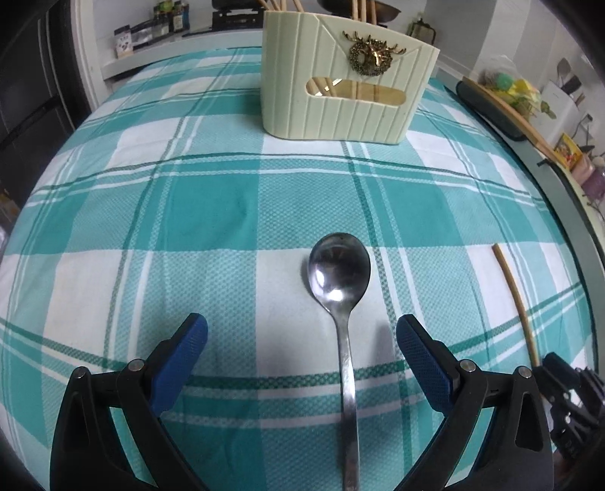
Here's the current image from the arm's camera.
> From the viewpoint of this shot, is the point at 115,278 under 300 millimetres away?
Yes
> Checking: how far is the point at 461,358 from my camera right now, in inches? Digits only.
4.6
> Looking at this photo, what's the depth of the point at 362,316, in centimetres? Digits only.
12.6
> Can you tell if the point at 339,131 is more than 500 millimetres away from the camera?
No
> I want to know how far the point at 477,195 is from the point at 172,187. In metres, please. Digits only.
0.308
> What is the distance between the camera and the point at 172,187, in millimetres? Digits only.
162
